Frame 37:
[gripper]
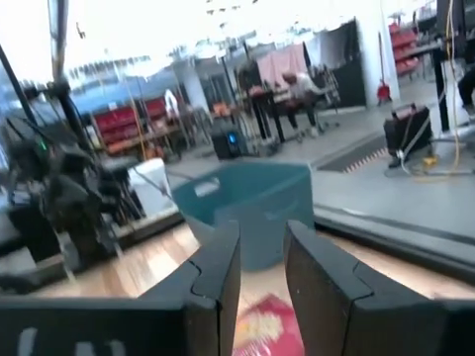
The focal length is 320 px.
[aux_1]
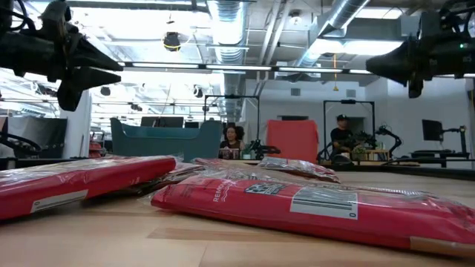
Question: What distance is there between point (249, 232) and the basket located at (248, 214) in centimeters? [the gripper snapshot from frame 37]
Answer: 2.9

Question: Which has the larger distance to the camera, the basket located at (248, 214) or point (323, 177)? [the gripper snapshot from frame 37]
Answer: point (323, 177)

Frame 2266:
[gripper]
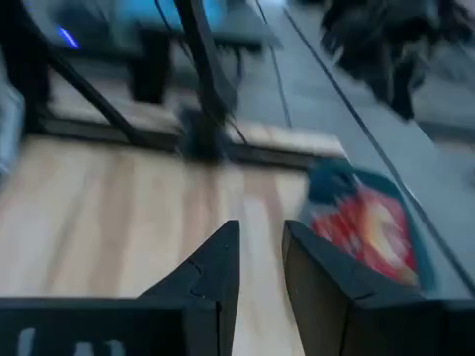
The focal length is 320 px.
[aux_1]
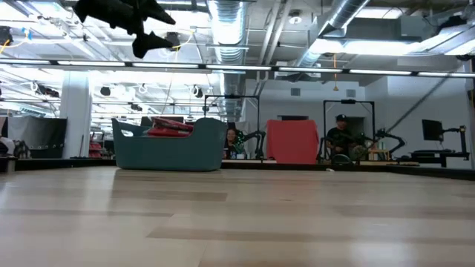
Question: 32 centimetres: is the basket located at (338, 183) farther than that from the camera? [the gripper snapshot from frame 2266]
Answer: Yep

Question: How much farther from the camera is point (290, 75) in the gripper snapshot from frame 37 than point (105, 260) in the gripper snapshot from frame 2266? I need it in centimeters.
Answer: 373.8

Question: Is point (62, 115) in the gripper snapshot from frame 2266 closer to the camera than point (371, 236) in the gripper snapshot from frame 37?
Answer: Nope

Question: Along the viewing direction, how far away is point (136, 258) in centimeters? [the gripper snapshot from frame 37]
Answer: 67.8

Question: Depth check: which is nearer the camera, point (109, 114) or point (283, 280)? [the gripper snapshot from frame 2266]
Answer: point (283, 280)

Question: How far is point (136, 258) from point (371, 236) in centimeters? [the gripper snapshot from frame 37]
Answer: 46.6

